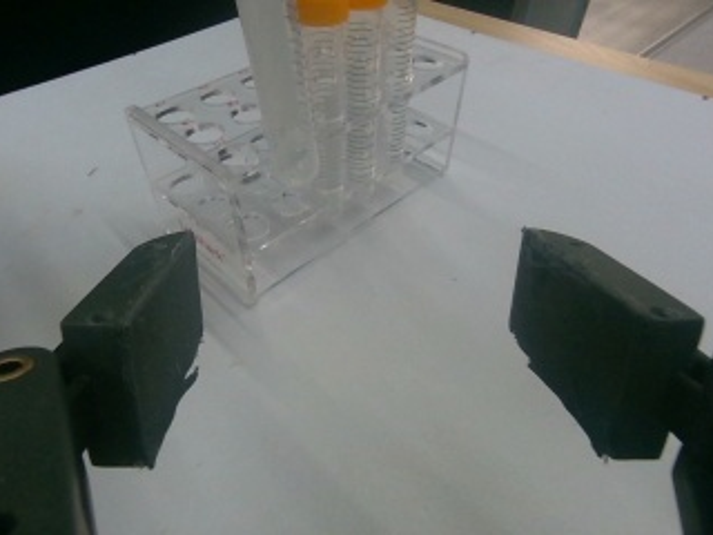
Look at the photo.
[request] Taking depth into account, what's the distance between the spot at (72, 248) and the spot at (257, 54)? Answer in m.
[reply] ~0.157 m
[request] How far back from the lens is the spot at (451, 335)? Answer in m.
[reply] ~0.220 m
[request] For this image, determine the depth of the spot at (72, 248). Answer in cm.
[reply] ~25.3 cm
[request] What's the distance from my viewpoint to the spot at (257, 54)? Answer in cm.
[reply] ~17.7 cm
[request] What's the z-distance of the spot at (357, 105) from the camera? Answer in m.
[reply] ~0.226 m
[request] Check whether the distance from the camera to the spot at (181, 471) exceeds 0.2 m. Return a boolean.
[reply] false
